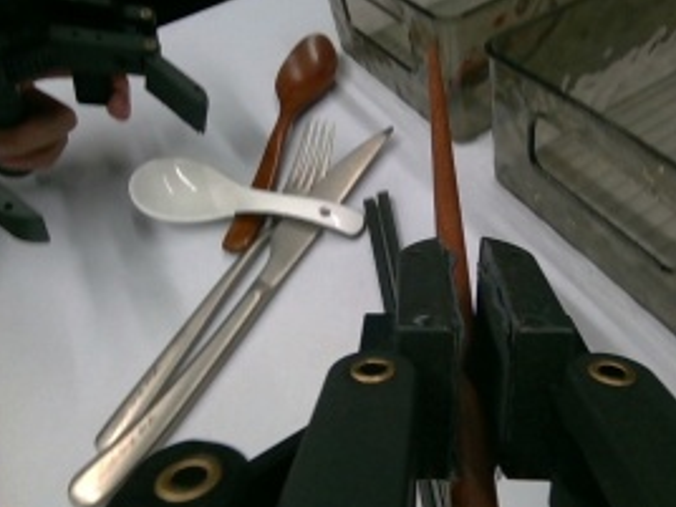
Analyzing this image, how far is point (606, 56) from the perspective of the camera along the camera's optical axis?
266 millimetres

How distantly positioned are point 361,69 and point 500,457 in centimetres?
34.0

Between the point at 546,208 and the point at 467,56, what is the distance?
0.09m

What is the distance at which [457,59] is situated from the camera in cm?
26.2

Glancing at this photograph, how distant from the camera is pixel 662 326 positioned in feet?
0.68

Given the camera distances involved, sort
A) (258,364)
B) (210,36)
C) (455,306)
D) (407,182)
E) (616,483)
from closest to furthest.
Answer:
(616,483)
(455,306)
(258,364)
(407,182)
(210,36)

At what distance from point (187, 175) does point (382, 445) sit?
0.28 metres

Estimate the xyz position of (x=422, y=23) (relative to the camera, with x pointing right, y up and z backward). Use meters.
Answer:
(0.042, 0.113, -0.264)

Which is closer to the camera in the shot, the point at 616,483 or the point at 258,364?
the point at 616,483

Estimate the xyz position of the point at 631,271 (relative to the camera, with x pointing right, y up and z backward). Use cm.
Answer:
(11.8, -0.7, -20.8)

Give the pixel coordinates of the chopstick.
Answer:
(447, 177)

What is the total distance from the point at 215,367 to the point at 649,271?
18.4 cm

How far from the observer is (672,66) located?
0.30m

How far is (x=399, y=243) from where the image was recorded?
0.27 meters

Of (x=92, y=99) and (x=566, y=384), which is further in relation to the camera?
(x=92, y=99)

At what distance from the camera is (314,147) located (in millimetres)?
329

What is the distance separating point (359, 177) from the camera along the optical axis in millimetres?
299

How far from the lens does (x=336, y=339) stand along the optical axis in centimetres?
24.5
